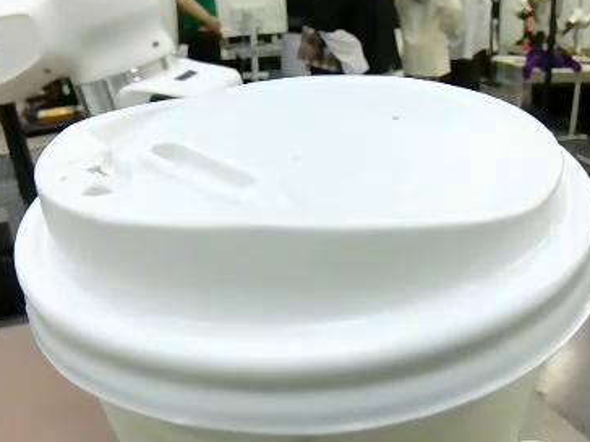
Need to know the nearer one: point column 153, row 91 or point column 401, row 8. Answer in a sentence. From the camera's viewpoint, the closer of point column 153, row 91 and point column 401, row 8 is point column 153, row 91.
Which one is closer up, point column 373, row 44 or point column 67, row 26? Answer in a sentence. Between point column 373, row 44 and point column 67, row 26, the one that comes first in depth is point column 67, row 26.
What's the as-the-crow-flies distance from point column 153, row 91 to point column 386, row 65? Answer in a sentence. The segment joining point column 153, row 91 and point column 386, row 65 has a length of 2.7 m.
How long would a straight line from point column 418, row 52 to point column 107, row 101 be? Answer in a sentence. Measured in 3D, the distance from point column 418, row 52 to point column 107, row 101 is 2.9 m.
Tell me if point column 418, row 52 is beyond 1 m from the camera. Return a boolean. True
